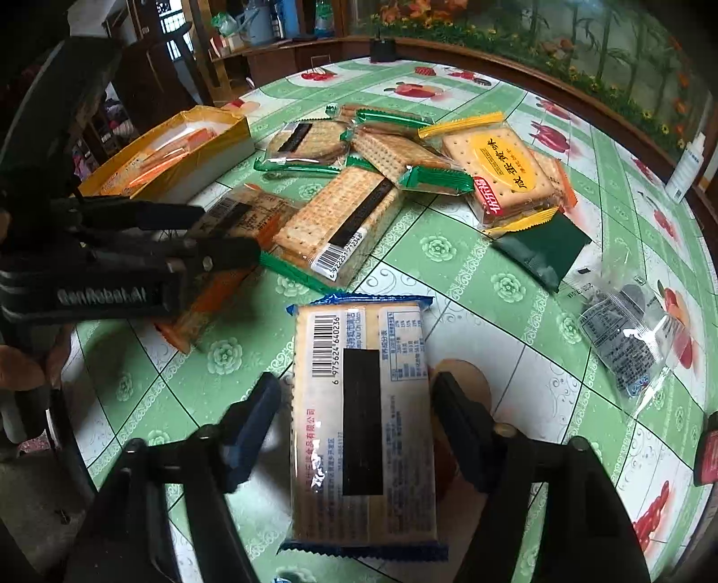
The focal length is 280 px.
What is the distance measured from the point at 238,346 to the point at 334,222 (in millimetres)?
85

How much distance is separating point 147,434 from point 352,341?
0.13 m

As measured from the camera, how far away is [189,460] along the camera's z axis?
0.06 metres

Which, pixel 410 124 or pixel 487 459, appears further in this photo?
pixel 410 124

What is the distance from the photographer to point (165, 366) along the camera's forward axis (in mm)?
132

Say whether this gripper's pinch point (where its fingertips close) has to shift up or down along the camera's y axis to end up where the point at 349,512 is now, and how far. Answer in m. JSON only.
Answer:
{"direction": "down", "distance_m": 0.037}

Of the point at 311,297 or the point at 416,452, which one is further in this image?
the point at 311,297

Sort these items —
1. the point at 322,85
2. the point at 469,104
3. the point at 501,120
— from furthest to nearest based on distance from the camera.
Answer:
the point at 322,85
the point at 469,104
the point at 501,120

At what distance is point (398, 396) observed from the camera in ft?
0.33

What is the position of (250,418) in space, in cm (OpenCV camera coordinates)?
(-3.5, 3.8, 8.1)

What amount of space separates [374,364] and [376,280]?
0.187 feet

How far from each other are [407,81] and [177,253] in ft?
1.47

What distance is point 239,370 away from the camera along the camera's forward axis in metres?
0.13

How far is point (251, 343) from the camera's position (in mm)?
137

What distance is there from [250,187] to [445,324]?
0.16 metres

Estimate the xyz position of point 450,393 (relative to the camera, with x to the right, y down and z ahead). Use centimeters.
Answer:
(3.5, 3.4, 9.5)

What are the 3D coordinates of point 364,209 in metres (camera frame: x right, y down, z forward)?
(0.005, -0.053, 0.152)

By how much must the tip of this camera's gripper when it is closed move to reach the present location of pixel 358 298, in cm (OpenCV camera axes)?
(0.0, -3.9, 0.4)

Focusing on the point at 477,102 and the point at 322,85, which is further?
the point at 322,85

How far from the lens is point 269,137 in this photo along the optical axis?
0.25 m

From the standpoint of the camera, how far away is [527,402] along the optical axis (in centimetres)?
11.2

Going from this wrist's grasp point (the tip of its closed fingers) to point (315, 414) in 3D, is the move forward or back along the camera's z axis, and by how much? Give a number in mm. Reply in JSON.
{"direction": "back", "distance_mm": 30}

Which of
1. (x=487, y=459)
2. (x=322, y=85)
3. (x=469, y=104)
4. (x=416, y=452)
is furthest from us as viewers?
(x=322, y=85)

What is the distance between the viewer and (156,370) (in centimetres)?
13.1

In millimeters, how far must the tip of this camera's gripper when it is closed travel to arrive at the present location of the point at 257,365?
51

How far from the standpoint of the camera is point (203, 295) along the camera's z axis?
13.2cm
